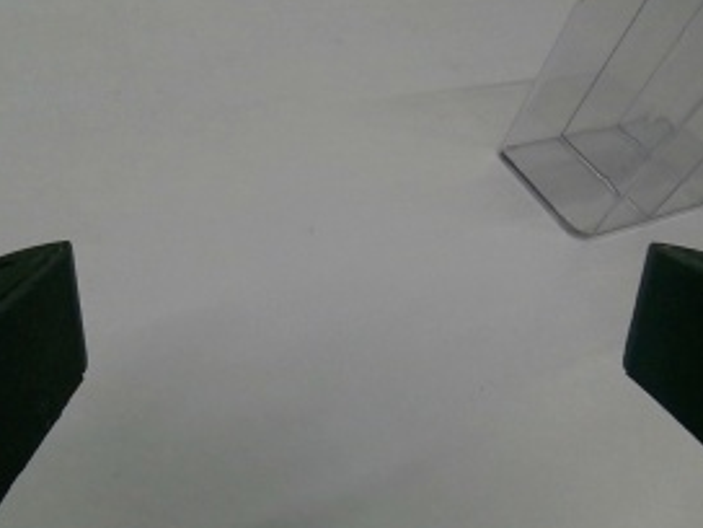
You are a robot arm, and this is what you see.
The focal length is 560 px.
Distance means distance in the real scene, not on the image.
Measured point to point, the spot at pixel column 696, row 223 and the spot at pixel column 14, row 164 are 0.29 metres apart.
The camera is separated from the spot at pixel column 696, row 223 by 0.26 metres.
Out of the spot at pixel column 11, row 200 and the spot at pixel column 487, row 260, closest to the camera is the spot at pixel column 11, row 200.
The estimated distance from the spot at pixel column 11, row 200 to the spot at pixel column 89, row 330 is 0.06 metres.
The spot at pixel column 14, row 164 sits 0.20 metres from the camera.
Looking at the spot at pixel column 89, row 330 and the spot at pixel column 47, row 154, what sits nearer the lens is the spot at pixel column 89, row 330.
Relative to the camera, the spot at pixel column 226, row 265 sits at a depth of 0.19 metres.
